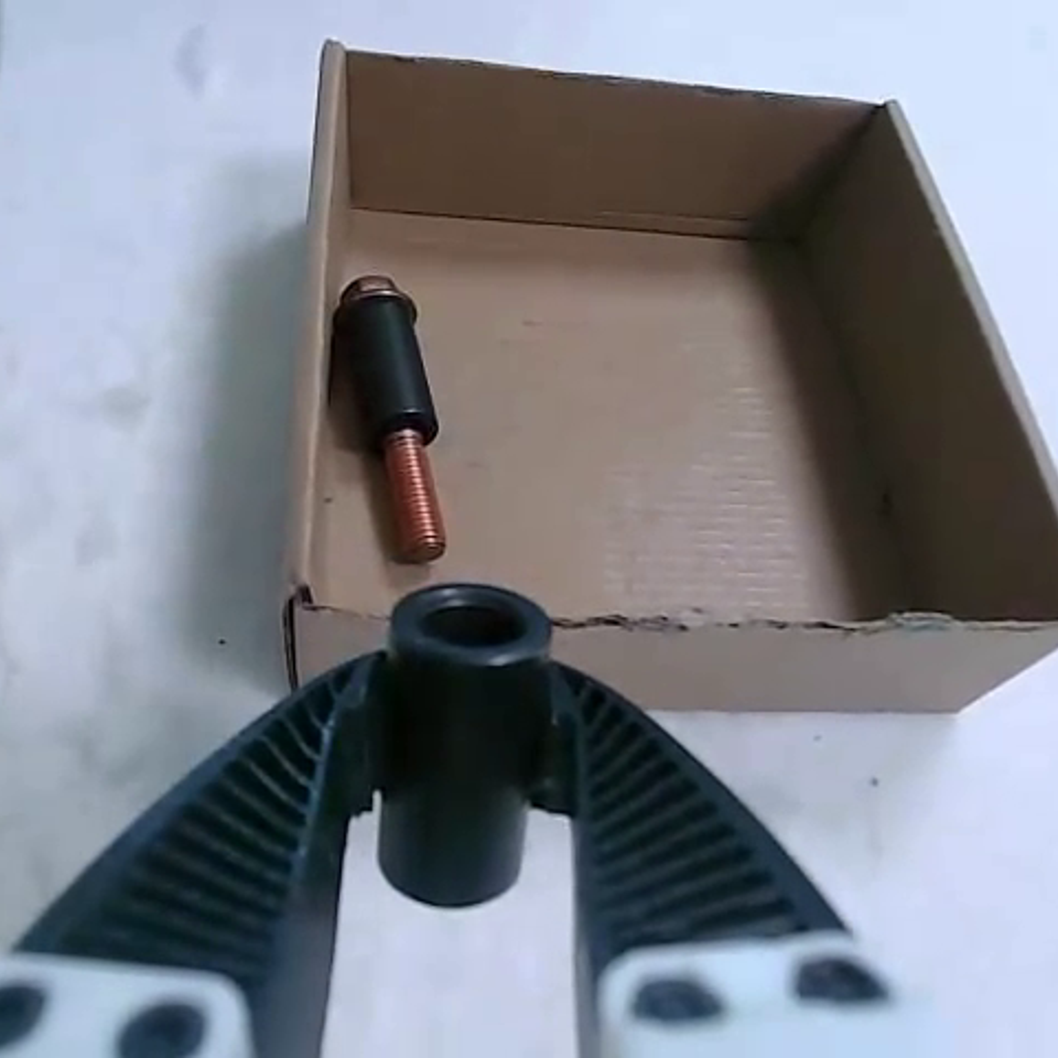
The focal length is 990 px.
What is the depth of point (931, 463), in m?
0.25
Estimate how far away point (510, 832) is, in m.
0.13
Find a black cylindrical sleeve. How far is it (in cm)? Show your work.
Position in the image: (466, 752)
Endpoints: (463, 907), (471, 585)
Span in pixels = sqrt((471 - 463)^2 + (907 - 585)^2) = 322 px
True span: about 4.4 cm
Depth = focal length * true span / span in pixels = 990 * 4.4 / 322 = 13.5 cm
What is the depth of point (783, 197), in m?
0.30
